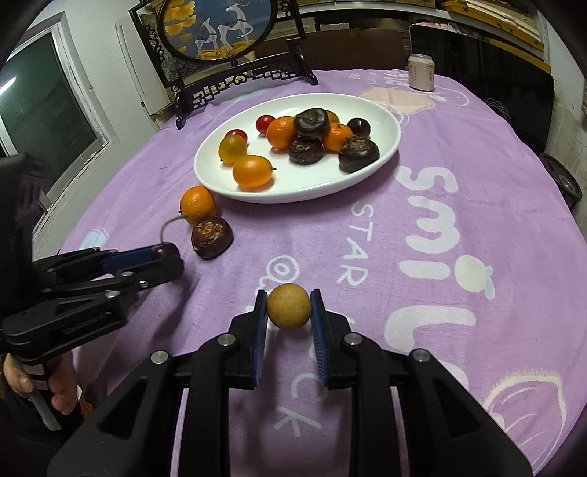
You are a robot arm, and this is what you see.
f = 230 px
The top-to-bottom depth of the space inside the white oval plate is 1.1 inches.
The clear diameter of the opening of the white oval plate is 9.8 inches.
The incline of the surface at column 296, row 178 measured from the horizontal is 1°.
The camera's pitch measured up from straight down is 39°.
